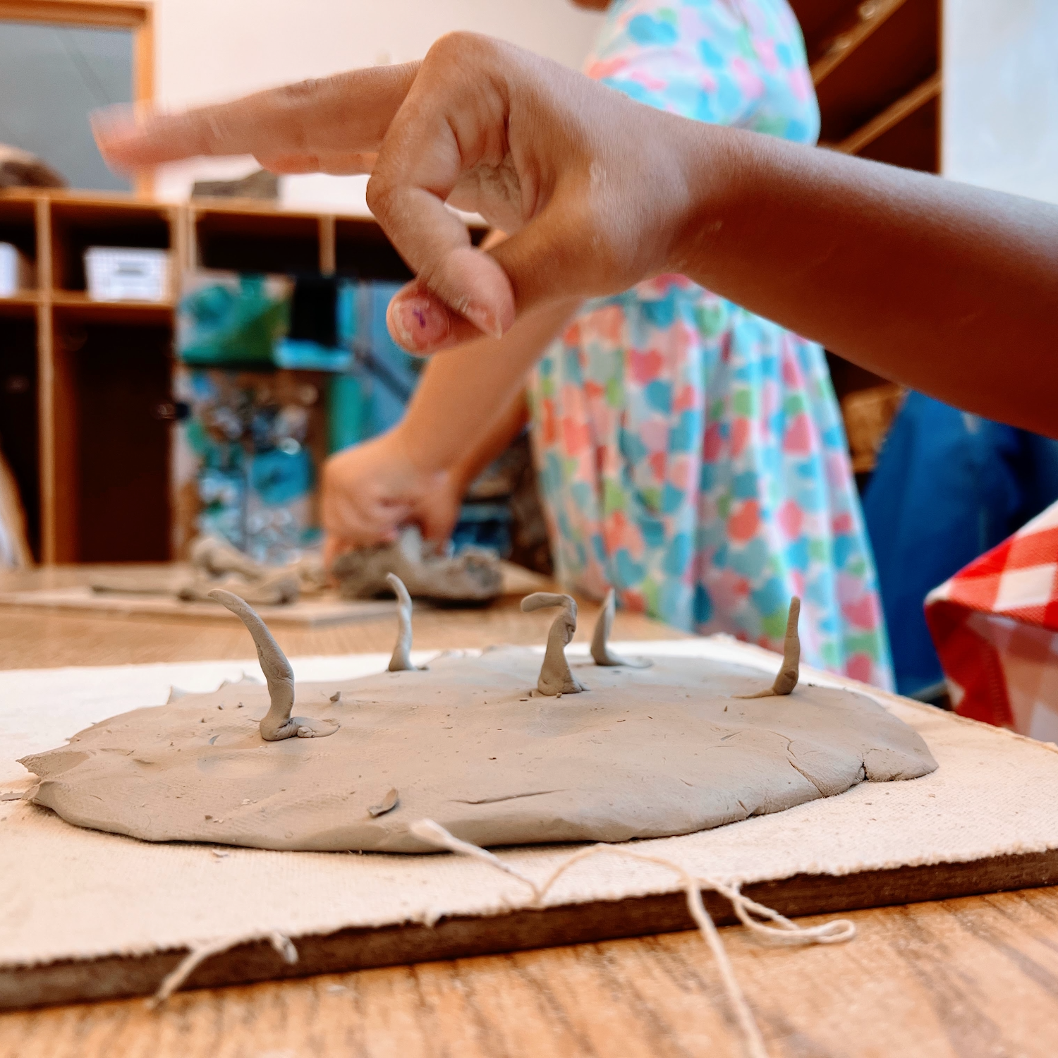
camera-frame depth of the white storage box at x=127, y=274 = 9.7 feet
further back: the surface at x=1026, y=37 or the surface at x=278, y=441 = the surface at x=278, y=441
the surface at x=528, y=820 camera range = 2.1 feet
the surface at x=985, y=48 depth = 6.3 feet
